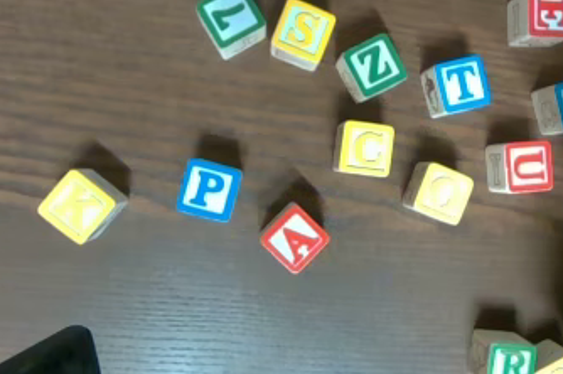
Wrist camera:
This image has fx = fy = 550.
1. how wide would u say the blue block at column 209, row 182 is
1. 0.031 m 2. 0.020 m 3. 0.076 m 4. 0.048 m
1
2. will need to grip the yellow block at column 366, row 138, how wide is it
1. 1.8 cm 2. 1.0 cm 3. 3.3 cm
3
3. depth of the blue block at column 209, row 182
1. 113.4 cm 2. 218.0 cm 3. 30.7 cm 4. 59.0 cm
3
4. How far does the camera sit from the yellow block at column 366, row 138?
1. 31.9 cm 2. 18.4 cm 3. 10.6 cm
1
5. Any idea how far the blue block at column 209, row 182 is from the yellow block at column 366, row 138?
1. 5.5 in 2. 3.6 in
2
